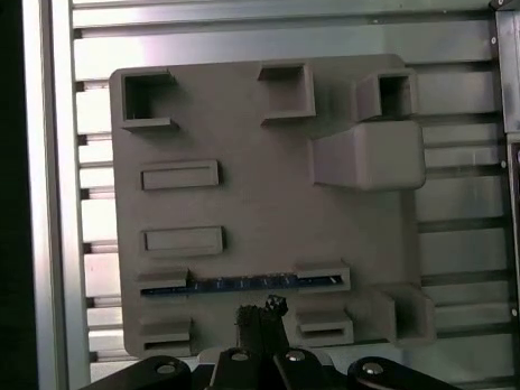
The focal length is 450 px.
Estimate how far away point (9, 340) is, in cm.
110.4
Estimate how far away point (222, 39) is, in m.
0.329
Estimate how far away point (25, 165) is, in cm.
112.2
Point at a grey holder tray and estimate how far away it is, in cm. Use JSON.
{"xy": [269, 176], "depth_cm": 32.1}
